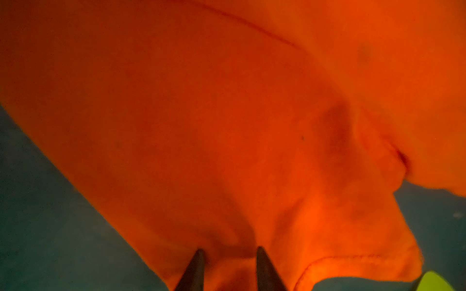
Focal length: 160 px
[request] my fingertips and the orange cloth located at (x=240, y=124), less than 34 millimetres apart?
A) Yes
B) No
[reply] B
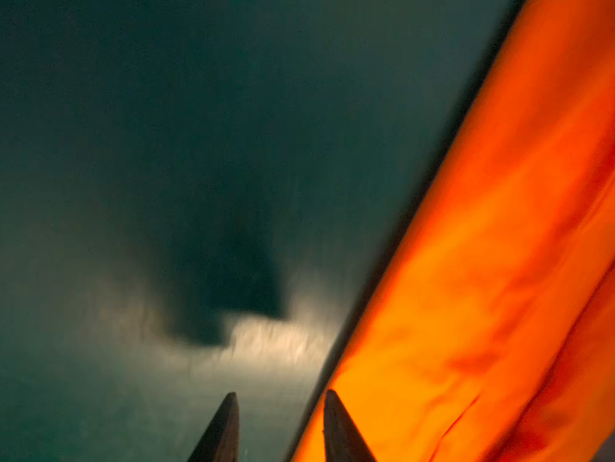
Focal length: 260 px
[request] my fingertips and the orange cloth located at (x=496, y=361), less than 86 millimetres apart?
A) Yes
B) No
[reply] B
